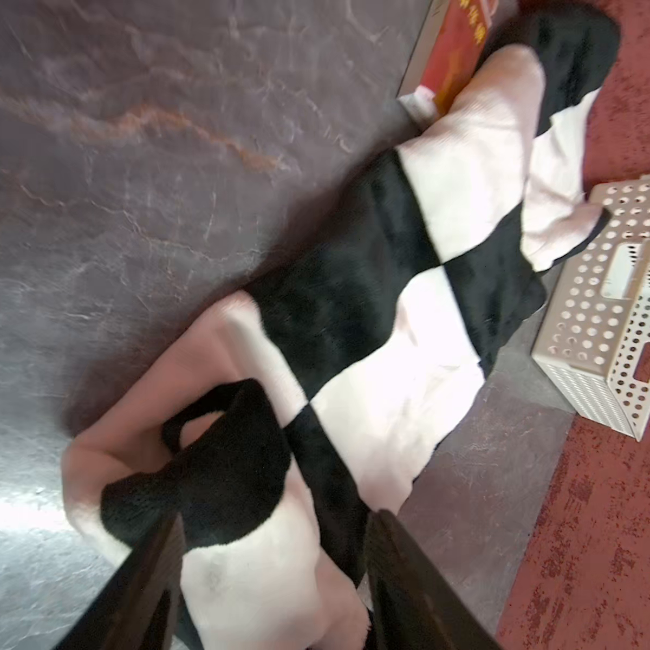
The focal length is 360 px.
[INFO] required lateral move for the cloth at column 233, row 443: Left
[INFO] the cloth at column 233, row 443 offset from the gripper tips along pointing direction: 4.7 centimetres
